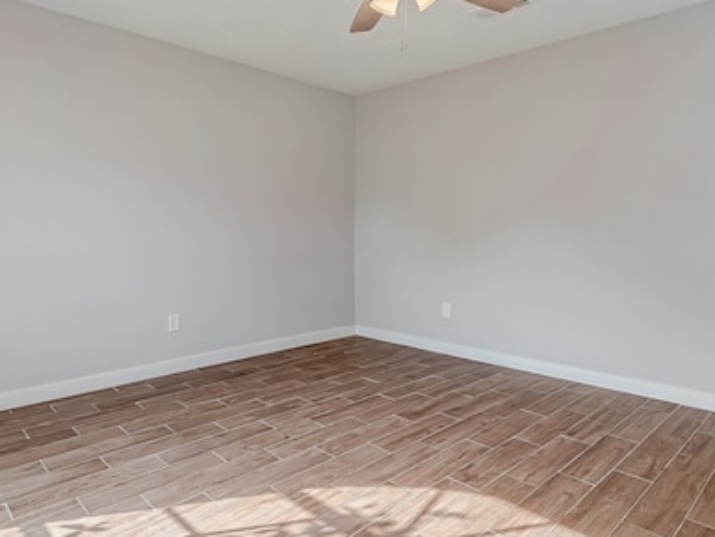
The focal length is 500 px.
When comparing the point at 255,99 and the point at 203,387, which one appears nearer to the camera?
the point at 203,387

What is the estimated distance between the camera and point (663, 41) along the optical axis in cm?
326

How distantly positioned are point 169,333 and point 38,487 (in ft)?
5.38

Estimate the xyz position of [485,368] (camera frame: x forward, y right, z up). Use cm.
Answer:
(410, 99, -77)

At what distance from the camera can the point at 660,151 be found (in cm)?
335

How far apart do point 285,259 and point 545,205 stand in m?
2.19

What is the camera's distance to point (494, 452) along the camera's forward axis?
2.66 m

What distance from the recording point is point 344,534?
1.91 metres

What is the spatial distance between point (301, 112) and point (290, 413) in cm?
275

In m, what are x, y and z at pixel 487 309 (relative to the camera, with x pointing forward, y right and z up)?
(4.24, 1.05, -0.32)

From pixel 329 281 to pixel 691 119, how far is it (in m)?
3.08

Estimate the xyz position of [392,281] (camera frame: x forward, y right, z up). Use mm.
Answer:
(4877, 318, -110)

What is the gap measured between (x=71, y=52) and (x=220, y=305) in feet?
6.91

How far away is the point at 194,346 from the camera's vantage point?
383 centimetres

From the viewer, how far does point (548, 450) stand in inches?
106

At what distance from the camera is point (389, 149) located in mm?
4795

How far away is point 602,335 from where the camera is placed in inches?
145

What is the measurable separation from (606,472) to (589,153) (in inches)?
84.9

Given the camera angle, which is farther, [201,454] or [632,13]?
[632,13]

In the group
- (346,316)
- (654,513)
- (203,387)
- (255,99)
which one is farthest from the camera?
(346,316)

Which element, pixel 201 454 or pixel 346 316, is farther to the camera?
pixel 346 316

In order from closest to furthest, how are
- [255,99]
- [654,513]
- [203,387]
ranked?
[654,513], [203,387], [255,99]

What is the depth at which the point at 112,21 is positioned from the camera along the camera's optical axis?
121 inches
